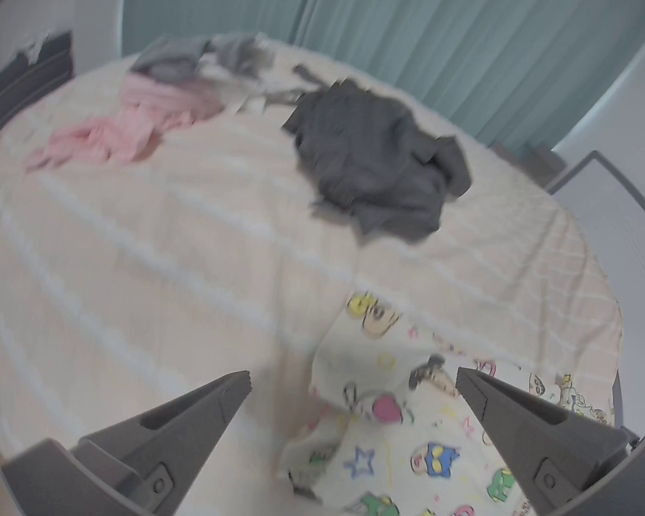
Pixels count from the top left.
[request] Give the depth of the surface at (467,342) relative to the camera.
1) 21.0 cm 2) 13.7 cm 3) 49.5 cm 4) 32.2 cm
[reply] 1
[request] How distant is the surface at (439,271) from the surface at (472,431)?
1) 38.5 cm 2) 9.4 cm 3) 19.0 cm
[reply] 3
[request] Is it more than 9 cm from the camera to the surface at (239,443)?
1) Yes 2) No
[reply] 1
